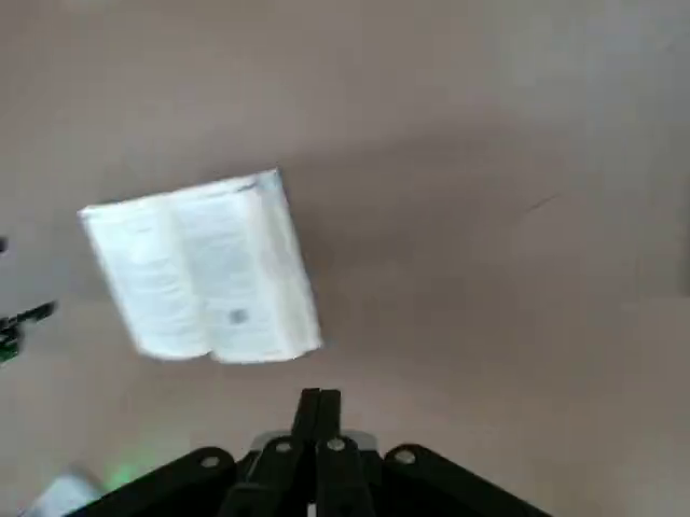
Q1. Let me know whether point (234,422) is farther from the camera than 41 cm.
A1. Yes.

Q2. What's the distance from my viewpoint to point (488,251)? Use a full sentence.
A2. The scene depth at point (488,251) is 44.0 cm.

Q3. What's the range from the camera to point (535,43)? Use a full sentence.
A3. Point (535,43) has a depth from the camera of 36.1 cm.

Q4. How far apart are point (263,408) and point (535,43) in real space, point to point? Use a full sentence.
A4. The segment joining point (263,408) and point (535,43) has a length of 59.2 cm.

